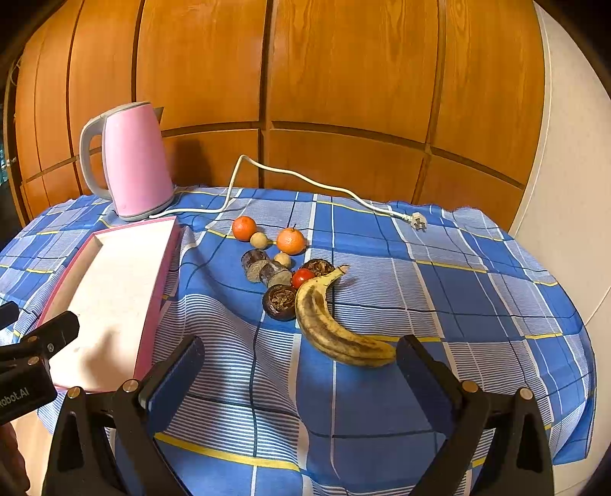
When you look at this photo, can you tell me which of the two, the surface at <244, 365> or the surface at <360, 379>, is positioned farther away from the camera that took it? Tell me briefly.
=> The surface at <360, 379>, I'd say.
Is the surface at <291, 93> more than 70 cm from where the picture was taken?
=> No.
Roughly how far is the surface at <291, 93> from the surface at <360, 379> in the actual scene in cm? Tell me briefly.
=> That's roughly 52.1 cm.
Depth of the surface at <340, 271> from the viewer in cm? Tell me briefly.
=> Close to 25.3 cm.
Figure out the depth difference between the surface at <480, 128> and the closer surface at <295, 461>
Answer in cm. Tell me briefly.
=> 24.9 cm behind.
